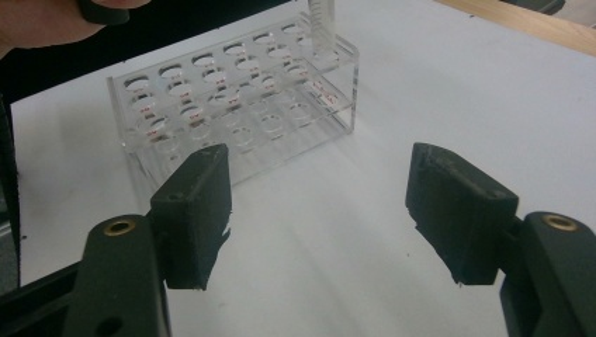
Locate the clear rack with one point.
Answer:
(241, 106)

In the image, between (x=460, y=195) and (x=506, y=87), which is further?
(x=506, y=87)

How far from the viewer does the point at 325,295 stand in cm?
17.0

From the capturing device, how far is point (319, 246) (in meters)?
0.190

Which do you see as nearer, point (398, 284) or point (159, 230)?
point (159, 230)

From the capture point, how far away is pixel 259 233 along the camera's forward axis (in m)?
0.200

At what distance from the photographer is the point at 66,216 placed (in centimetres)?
22.4

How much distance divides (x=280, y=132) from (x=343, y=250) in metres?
0.091

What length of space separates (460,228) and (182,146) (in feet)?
0.522

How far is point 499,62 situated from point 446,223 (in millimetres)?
290

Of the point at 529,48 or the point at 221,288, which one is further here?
the point at 529,48

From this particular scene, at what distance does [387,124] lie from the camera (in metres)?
0.256

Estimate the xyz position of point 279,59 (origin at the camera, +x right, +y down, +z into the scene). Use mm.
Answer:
(-13, -74, 207)

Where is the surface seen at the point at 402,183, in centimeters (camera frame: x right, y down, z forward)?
(7.4, 1.1, 21.6)

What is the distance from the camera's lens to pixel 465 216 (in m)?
0.076

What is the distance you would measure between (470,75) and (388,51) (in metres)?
0.085

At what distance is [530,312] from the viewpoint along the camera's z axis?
61 millimetres

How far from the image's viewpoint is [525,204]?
0.196 metres
